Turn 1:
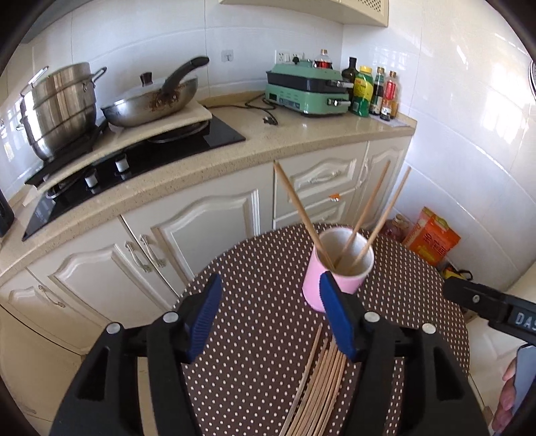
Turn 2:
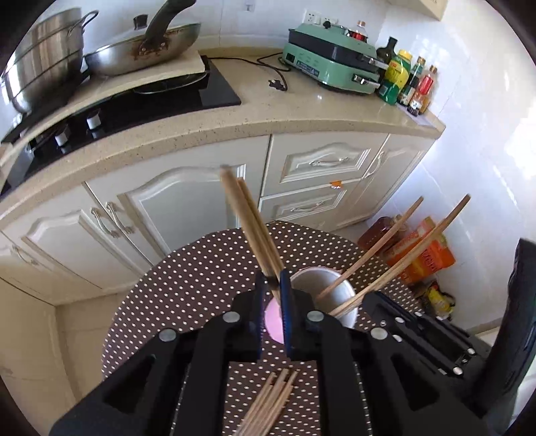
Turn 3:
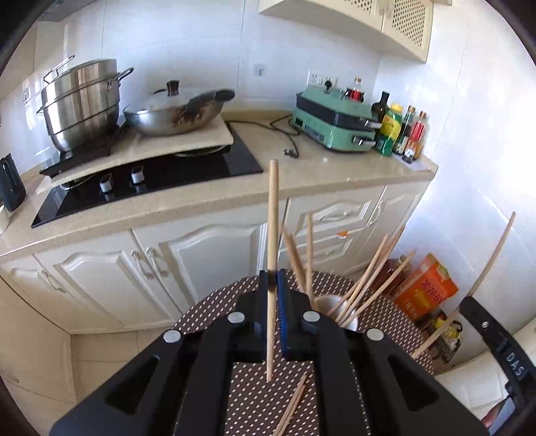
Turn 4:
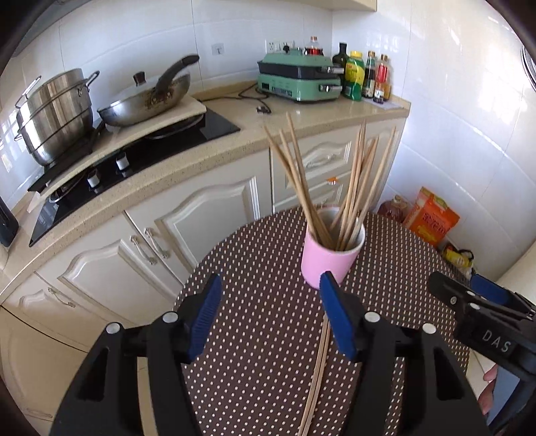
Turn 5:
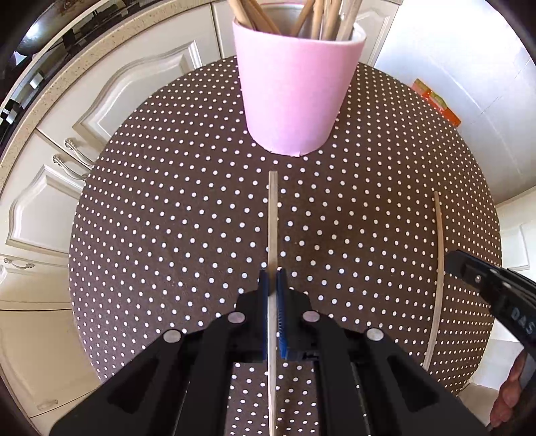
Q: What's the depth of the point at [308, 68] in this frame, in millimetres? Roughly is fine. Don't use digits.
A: Seventy-eight millimetres.
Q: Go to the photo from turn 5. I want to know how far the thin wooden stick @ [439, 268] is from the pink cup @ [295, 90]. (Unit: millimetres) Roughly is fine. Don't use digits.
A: One hundred ninety-six millimetres.
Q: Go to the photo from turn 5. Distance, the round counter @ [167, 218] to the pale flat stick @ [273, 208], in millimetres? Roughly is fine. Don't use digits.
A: Eighty-nine millimetres.
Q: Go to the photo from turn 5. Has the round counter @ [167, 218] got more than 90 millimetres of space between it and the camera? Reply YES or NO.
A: YES.
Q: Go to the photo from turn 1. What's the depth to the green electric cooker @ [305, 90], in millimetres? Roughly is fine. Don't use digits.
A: Six hundred one millimetres.
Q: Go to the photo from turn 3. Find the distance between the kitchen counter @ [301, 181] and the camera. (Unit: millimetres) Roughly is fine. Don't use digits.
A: Five hundred twenty-four millimetres.
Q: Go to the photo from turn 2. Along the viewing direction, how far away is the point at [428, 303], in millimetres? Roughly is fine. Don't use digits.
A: Seven hundred twenty-seven millimetres.
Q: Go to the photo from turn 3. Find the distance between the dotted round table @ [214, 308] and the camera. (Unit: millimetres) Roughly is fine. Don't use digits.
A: Three hundred fifty-three millimetres.
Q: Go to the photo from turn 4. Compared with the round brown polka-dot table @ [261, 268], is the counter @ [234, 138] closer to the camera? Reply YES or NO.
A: NO.
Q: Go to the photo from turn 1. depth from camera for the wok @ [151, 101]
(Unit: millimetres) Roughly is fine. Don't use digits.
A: Three hundred seventy-seven millimetres.
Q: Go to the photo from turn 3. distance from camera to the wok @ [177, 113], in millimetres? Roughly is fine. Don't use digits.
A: Four hundred seven millimetres.
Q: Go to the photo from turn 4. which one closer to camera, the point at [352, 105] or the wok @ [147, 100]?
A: The wok @ [147, 100].
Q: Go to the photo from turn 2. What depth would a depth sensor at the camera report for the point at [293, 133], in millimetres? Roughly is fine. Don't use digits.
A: Four hundred sixteen millimetres.
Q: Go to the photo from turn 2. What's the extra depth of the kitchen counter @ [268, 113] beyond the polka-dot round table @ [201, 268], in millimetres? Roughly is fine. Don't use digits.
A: Eighty-five millimetres.
